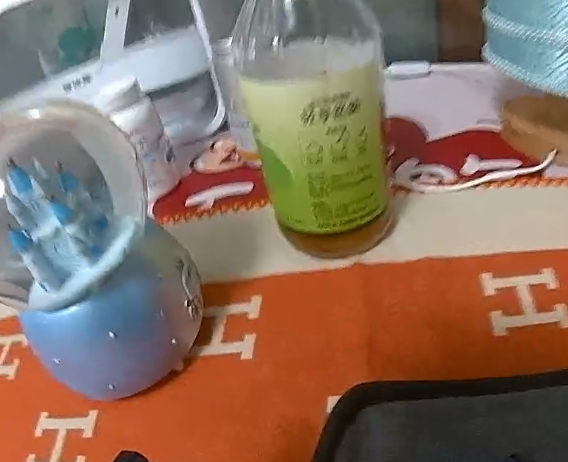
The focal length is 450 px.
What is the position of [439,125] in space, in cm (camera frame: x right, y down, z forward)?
(13.5, -9.8, 38.1)

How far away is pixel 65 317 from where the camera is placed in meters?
0.191

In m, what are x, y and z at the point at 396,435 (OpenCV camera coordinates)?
(0.045, 0.081, 0.164)

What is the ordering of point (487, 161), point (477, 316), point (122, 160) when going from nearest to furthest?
1. point (122, 160)
2. point (477, 316)
3. point (487, 161)

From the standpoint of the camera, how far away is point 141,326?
7.96 inches

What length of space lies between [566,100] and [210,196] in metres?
0.316

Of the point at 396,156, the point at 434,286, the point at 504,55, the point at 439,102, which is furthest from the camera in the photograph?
the point at 439,102

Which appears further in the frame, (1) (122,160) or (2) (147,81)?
(2) (147,81)

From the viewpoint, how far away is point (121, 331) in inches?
7.77

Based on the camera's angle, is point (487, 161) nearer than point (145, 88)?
Yes

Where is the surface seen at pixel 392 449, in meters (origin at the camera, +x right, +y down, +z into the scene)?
(0.043, 0.086, 0.160)

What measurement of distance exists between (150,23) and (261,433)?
348 mm

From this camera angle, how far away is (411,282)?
0.246 m

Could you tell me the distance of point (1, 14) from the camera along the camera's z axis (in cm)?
30.7

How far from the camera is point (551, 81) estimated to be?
0.267 metres

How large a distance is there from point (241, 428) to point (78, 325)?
0.091 meters

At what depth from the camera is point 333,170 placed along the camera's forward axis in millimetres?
227

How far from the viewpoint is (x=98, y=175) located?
0.189m

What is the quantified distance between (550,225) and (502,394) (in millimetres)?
142

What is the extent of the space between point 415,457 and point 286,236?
0.156 metres

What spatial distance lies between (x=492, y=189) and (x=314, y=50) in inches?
6.88

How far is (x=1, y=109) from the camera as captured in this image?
39.9 centimetres

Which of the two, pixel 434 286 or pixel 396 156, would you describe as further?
pixel 396 156
